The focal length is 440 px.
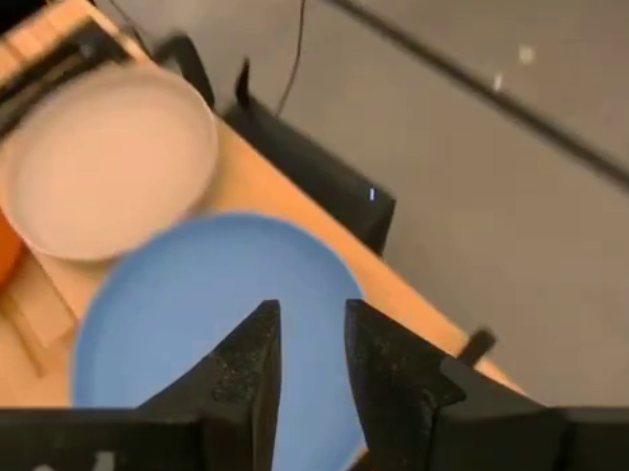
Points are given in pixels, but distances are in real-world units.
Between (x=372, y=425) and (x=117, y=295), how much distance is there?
263mm

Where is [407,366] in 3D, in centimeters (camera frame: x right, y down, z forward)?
(1.5, 2.1, 7.2)

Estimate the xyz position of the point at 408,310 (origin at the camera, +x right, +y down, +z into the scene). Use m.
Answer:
(0.066, 0.053, 0.318)

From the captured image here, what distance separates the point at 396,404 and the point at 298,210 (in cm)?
29.0

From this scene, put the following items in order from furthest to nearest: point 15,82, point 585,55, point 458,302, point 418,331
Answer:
point 585,55, point 458,302, point 15,82, point 418,331

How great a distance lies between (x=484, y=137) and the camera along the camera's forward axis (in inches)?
61.42

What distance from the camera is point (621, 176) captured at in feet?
4.837

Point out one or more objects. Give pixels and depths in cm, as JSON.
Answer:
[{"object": "blue plate", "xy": [213, 319], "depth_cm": 31.9}]

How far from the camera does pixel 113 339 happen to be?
29.3cm

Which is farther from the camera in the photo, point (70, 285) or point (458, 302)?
point (458, 302)

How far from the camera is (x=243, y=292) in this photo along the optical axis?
32.6cm

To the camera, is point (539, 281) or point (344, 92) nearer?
point (539, 281)

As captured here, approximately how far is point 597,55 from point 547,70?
0.188m

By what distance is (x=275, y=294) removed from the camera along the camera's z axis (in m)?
0.323

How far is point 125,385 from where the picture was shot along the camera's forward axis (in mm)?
285

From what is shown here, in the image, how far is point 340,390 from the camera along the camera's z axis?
11.25 inches

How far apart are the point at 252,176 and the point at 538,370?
3.819 feet

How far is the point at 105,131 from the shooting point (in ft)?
1.255
